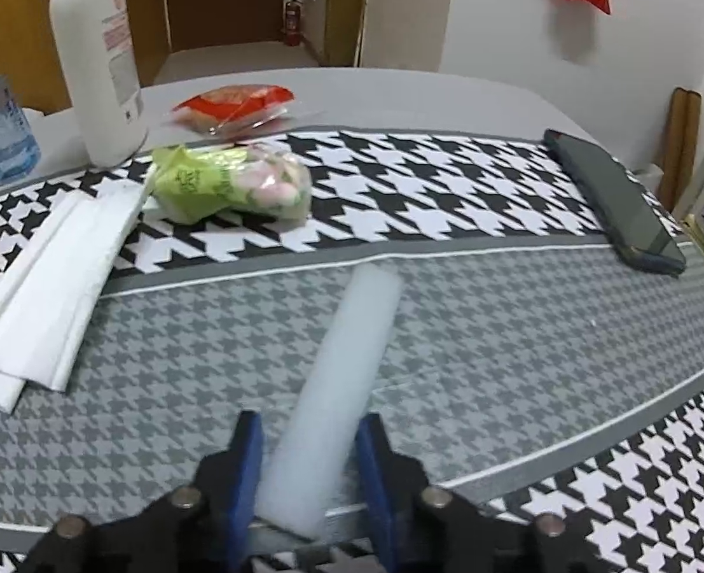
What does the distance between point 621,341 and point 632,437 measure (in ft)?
0.175

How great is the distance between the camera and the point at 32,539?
0.078 m

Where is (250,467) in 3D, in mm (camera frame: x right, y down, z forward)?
(-26, 47, 91)

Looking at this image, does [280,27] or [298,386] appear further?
[280,27]

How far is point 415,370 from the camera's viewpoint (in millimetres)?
144

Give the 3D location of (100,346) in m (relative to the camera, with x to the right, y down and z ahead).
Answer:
(-0.102, 0.023, 0.134)

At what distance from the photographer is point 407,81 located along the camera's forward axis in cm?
36.4

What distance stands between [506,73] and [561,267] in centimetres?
127.4

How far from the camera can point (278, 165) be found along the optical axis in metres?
0.178

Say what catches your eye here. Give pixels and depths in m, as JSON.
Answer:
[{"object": "red packet", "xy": [231, 106], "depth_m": 0.236}, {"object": "black phone", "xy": [612, 203], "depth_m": 0.239}, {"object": "white pump bottle", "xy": [97, 49], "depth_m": 0.161}, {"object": "white foam roll", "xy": [340, 374], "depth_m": 0.132}]

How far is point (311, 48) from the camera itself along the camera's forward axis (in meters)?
2.754

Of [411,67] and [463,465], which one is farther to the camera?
[411,67]

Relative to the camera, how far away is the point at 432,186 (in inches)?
9.04

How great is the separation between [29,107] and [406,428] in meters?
1.463

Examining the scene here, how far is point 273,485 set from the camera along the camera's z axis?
10.5cm

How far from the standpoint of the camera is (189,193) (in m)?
0.167

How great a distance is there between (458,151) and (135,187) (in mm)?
215

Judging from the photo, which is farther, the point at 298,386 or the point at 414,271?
the point at 414,271
